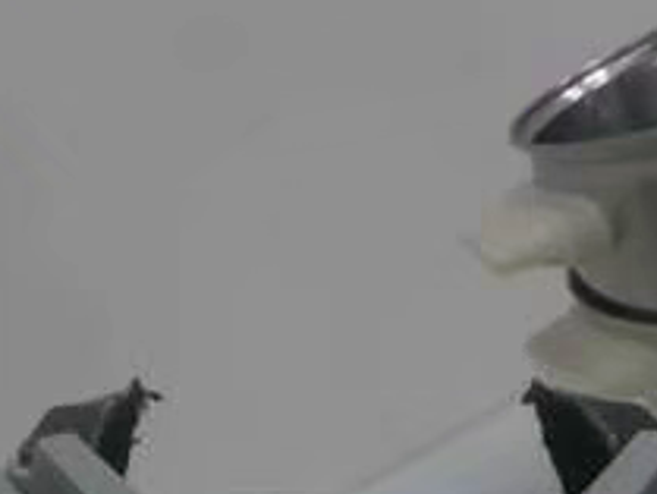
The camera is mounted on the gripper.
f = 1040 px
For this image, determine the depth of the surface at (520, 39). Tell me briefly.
Its depth is about 717 mm.
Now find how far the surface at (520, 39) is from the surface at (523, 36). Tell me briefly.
I'd say 3 mm.
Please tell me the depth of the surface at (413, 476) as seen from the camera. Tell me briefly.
Its depth is about 710 mm.
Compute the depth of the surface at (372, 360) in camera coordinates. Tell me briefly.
The camera is 728 mm from the surface at (372, 360).
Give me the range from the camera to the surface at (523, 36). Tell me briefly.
717 mm, roughly.
